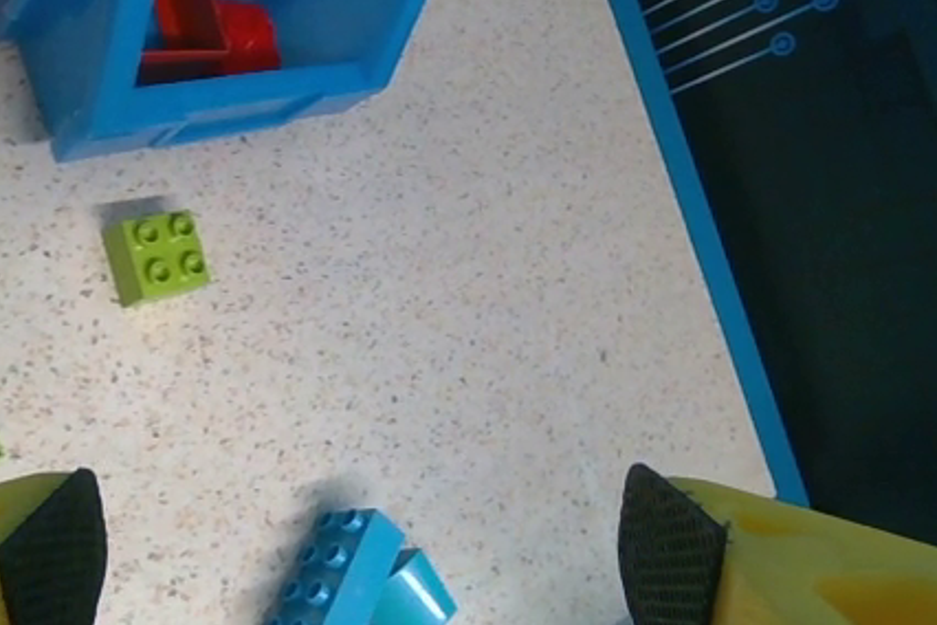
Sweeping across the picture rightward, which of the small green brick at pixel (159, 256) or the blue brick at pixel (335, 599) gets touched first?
The small green brick
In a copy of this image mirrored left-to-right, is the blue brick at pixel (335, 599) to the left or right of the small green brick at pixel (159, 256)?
Left
